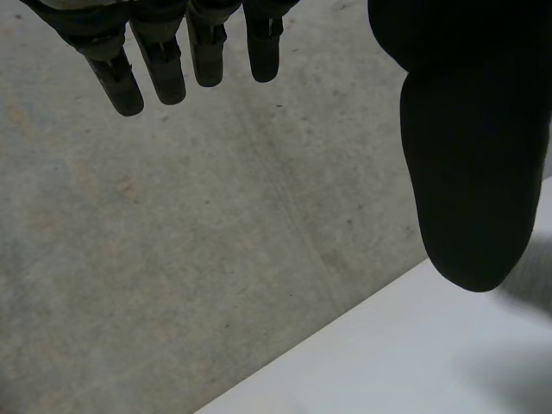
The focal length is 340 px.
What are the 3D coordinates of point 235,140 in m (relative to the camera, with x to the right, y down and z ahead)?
(-0.080, -0.134, 0.649)

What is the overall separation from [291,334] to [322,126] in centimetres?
41.7

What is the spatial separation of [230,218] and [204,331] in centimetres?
21.0

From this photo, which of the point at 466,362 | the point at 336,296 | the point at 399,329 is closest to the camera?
the point at 466,362

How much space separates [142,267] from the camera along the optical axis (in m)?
0.592

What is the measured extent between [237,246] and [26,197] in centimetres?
36.3

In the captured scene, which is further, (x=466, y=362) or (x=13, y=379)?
(x=13, y=379)

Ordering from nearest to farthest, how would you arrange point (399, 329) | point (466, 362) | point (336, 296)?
point (466, 362) → point (399, 329) → point (336, 296)

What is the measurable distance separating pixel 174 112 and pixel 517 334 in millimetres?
618

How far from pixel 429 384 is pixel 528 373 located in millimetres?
98

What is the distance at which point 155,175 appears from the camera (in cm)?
60.9

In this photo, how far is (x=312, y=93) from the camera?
694mm

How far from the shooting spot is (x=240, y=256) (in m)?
0.634

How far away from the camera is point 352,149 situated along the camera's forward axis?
70.6 cm

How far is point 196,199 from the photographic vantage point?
2.042 ft

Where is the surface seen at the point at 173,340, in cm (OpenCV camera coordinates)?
(-18.2, 23.0, 59.5)

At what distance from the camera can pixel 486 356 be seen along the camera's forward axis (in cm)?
38.6

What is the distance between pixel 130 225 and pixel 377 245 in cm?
48.1

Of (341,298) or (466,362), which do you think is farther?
(341,298)

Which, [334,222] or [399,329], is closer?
[399,329]

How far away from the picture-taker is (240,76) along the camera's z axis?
26.01 inches

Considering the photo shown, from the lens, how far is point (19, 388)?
1.757 ft

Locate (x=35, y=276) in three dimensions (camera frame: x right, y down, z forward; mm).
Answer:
(-397, 110, 552)
